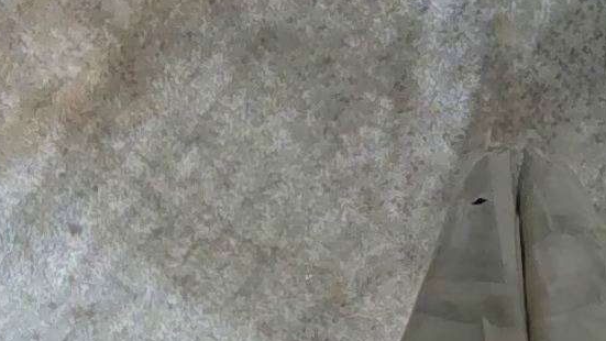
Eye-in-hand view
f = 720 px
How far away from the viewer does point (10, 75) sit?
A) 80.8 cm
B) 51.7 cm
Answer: B
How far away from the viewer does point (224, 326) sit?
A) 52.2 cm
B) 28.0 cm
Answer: A
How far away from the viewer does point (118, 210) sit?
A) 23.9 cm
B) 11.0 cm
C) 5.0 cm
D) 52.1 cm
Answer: D
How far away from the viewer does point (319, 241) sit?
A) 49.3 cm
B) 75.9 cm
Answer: A
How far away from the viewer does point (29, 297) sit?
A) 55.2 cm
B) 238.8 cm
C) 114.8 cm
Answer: A
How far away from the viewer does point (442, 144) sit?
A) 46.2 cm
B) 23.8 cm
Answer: A
